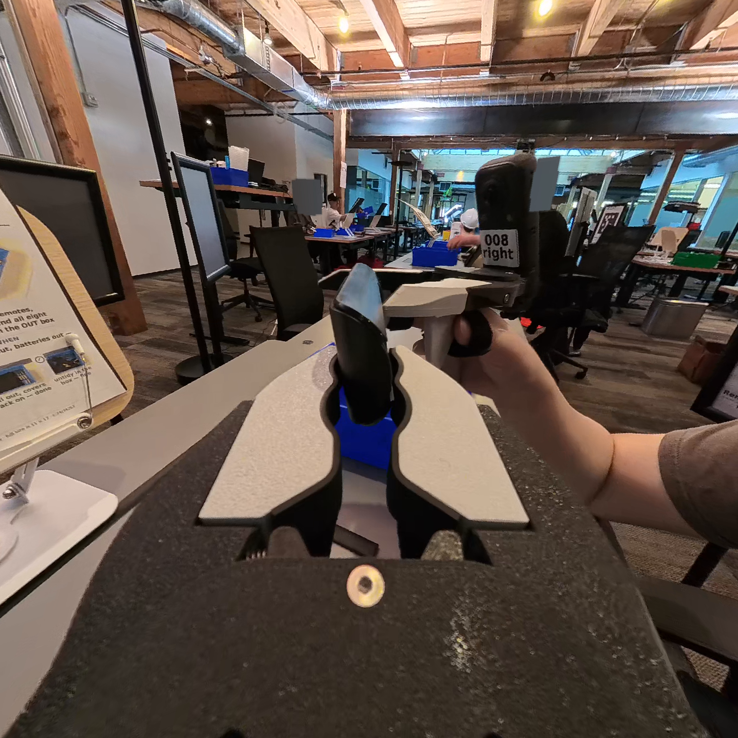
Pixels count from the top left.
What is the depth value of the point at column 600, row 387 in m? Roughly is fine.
2.3 m
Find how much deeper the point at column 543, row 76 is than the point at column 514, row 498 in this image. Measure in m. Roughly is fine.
4.4 m
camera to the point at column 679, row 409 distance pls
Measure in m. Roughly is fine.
2.0 m
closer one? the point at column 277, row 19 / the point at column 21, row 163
The point at column 21, row 163
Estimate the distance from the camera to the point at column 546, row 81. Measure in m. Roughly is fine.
4.5 m
